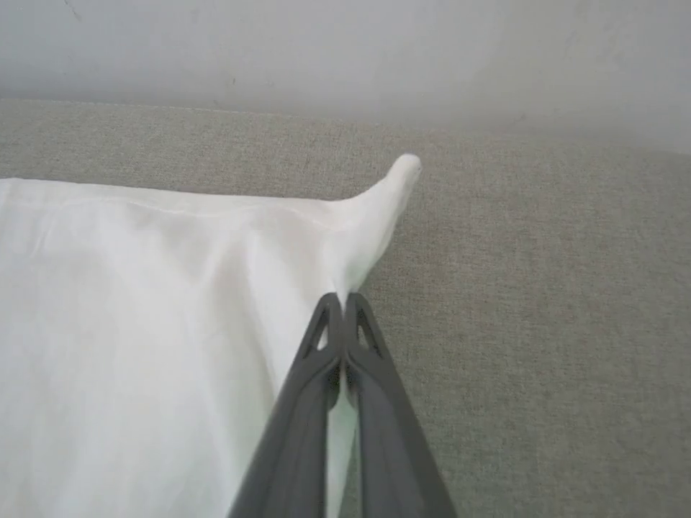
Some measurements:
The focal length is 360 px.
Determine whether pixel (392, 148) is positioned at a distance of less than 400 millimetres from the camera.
yes

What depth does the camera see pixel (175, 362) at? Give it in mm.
around 151 millimetres

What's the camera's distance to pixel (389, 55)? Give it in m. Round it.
around 0.28 metres

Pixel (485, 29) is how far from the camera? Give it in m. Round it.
around 0.25 metres

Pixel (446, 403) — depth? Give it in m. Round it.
around 0.16 metres

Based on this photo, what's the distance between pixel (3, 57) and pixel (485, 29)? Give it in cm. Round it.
around 44 centimetres

